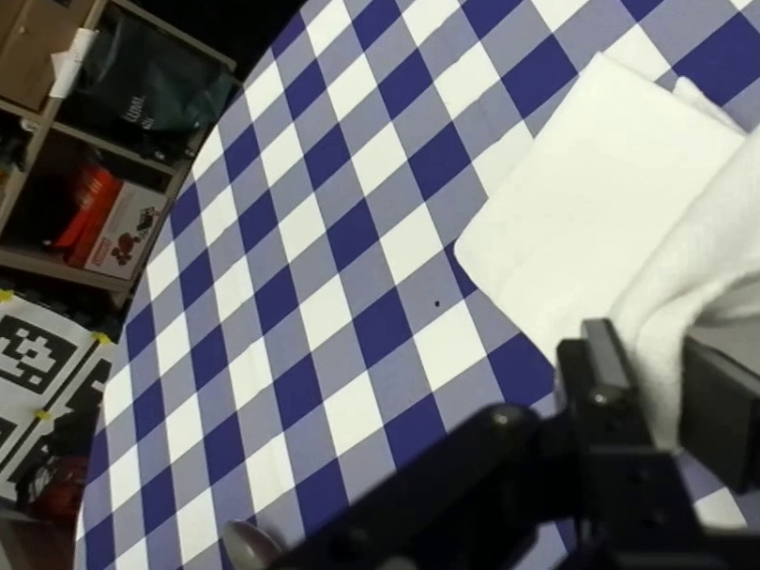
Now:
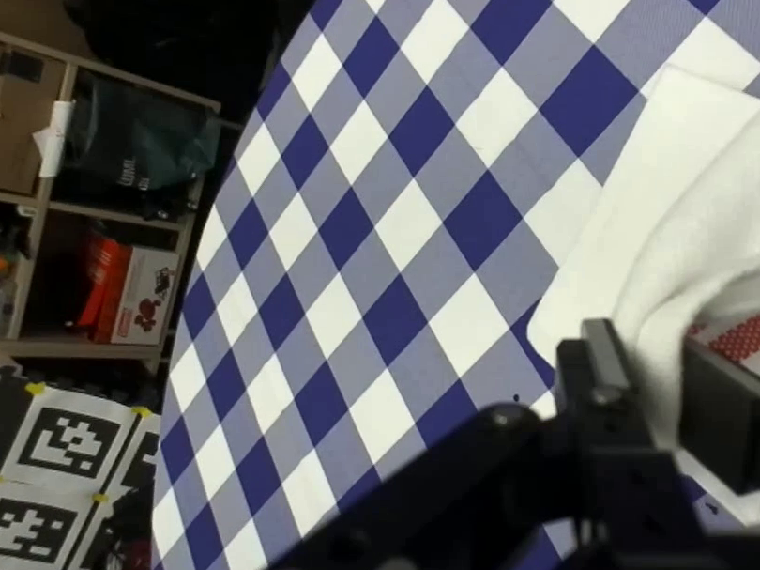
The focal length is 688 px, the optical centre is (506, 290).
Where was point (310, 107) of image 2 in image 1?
[317, 53]
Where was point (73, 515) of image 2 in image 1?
[12, 426]
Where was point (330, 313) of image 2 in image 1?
[299, 226]
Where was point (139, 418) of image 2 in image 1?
[97, 344]
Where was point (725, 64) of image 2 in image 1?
[644, 60]
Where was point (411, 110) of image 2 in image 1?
[400, 66]
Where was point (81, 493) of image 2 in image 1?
[24, 406]
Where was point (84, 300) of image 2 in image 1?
[67, 222]
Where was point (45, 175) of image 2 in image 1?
[55, 95]
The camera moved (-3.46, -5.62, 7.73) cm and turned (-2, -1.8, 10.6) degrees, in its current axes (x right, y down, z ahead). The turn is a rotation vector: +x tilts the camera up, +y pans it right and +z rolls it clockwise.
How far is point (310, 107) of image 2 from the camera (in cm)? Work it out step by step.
Match in image 1: (317, 53)
Lens distortion: small
With the camera's turn undone = (317, 53) rotated by (2, 1.8, -10.6) degrees = (295, 65)
Shift in y = 65 - 107 = -42 px
Pixels from centre = 65 - 290 = -225 px
Depth = (focal length · move down - pixels from centre · move ahead) / shift = (688 · (-5.62) - (-225) · 7.73) / (-42) = (-3866.56 - (-1739.25)) / (-42) = -2127.31 / (-42) = 50.7 cm
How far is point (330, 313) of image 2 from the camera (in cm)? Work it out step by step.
Match in image 1: (299, 226)
Lens distortion: small
With the camera's turn undone = (299, 226) rotated by (2, 1.8, -10.6) degrees = (311, 240)
Shift in y = 240 - 313 = -73 px
Pixels from centre = 240 - 290 = -50 px
Depth = (focal length · move down - pixels from centre · move ahead) / shift = (688 · (-5.62) - (-50) · 7.73) / (-73) = (-3866.56 - (-386.5)) / (-73) = -3480.06 / (-73) = 47.7 cm
